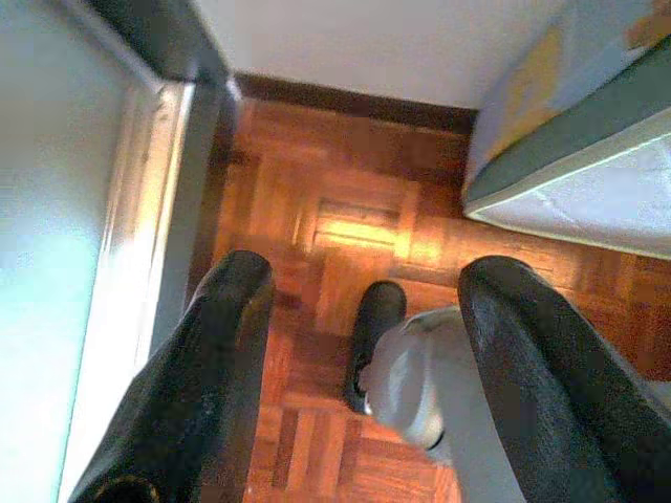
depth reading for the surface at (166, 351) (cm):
6.6
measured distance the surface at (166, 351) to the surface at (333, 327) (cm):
58.2
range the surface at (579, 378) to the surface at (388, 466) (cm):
65.7
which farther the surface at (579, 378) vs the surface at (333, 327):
surface at (333, 327)
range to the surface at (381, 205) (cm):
64.4
